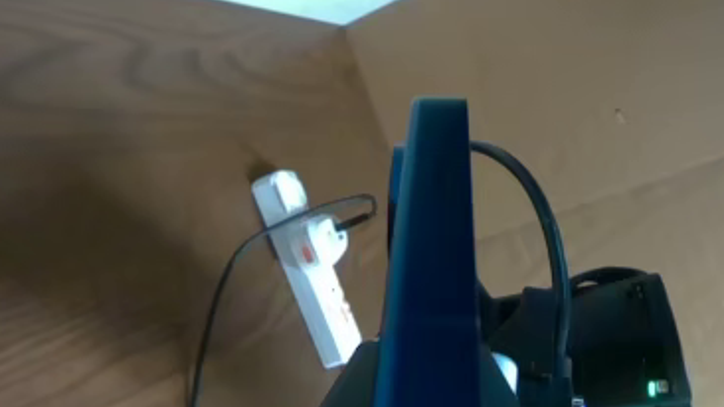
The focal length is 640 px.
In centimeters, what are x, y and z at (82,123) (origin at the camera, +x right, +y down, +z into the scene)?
(-20.6, -6.1, 49.6)

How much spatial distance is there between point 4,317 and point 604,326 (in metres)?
0.33

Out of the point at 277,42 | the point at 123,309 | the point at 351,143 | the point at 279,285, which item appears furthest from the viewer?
the point at 351,143

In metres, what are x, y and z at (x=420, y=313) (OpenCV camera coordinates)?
(0.007, 0.013, 0.078)

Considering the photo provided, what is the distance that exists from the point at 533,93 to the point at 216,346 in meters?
0.62

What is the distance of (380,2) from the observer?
995mm

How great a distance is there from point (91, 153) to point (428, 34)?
2.087 feet

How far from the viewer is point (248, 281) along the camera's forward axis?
2.012ft

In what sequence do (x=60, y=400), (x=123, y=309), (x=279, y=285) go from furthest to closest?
(x=279, y=285) → (x=123, y=309) → (x=60, y=400)

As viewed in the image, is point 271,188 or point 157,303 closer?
point 157,303

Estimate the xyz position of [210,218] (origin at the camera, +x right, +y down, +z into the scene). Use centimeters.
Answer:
(-13.2, 1.2, 59.2)

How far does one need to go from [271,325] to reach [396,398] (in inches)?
22.32

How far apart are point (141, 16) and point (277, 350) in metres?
0.33

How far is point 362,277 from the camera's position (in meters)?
0.83

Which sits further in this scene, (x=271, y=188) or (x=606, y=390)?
(x=271, y=188)

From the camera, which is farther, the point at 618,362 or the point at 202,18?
the point at 202,18

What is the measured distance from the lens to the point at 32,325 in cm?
41.1

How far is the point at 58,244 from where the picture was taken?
0.45 metres

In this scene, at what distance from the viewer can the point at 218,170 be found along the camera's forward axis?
62.8cm

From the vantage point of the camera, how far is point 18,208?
426 mm

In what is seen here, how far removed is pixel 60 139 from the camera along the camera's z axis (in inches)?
18.60

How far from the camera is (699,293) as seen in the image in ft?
2.99

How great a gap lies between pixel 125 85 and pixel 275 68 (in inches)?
10.90
